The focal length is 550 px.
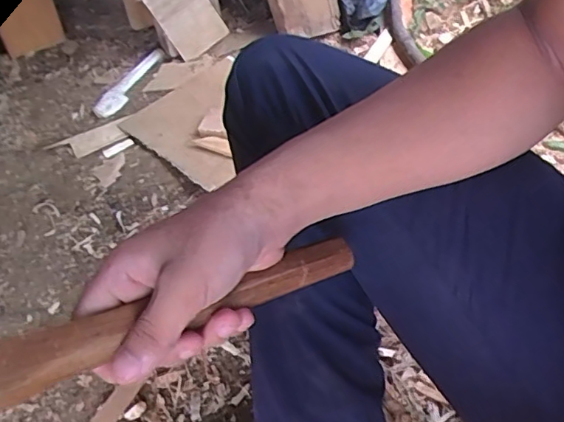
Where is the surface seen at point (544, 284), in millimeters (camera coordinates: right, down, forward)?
(155, 43, 322)

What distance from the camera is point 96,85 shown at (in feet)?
3.32

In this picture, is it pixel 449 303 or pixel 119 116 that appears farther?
pixel 119 116

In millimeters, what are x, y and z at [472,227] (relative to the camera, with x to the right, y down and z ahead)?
(121, 11, 345)

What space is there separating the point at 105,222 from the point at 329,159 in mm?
577

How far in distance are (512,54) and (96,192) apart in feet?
2.20

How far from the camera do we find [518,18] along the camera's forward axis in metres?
0.33

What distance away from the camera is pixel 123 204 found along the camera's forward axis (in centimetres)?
81.7

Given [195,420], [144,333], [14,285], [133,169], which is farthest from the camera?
[133,169]

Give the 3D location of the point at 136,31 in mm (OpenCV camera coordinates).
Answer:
(-293, -363, 1102)

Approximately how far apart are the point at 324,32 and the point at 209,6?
0.22 m

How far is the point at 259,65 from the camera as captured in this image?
428 mm

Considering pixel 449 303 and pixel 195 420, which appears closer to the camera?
pixel 449 303

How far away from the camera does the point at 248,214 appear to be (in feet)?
0.95

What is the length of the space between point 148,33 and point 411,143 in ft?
2.94

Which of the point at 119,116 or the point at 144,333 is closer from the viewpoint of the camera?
the point at 144,333

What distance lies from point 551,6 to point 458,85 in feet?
0.22

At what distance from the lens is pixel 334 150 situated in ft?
1.01

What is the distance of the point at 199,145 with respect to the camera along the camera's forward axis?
848 millimetres

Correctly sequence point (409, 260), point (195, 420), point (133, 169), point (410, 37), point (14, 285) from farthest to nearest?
point (410, 37), point (133, 169), point (14, 285), point (195, 420), point (409, 260)

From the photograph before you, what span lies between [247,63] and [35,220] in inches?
20.49

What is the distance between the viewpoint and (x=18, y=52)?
1088 millimetres

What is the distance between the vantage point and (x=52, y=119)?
0.96 meters
